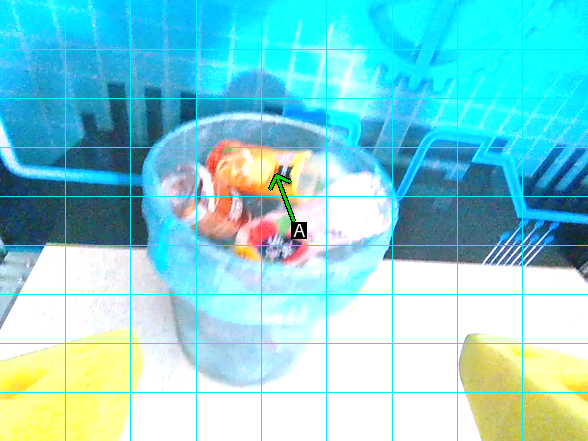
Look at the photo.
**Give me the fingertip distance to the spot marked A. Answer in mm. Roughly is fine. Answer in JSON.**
{"result_mm": 312}

